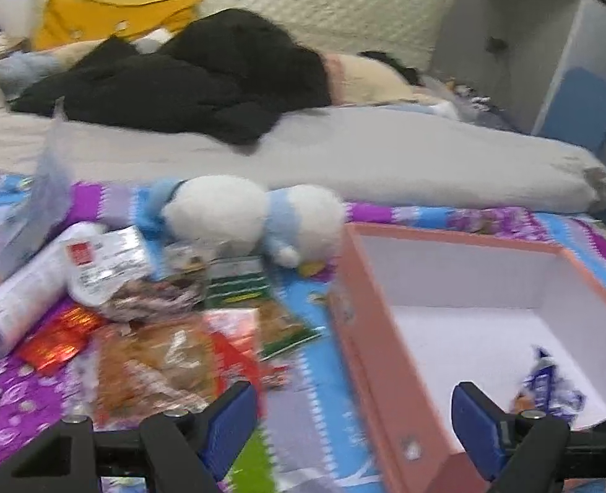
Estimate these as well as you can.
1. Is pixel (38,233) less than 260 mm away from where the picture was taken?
No.
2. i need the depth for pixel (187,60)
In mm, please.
929 mm.
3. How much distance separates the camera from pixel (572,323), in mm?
562 mm.
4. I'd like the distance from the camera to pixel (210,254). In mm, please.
523 mm.
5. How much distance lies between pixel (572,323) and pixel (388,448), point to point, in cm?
36.6 cm.
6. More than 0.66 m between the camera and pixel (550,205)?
Yes.
